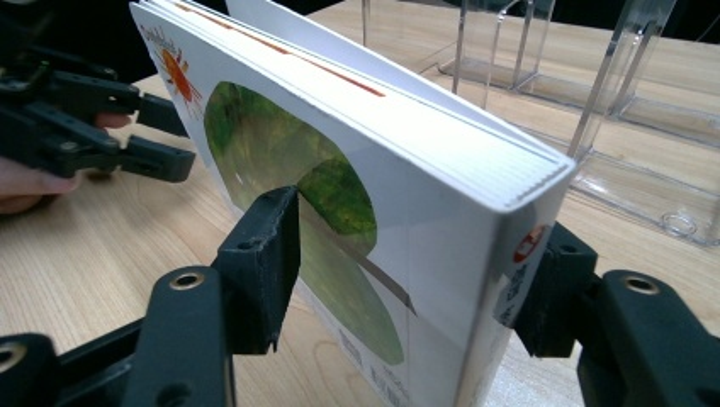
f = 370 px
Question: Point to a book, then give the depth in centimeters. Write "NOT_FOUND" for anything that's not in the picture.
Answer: (340, 151), 7.7cm

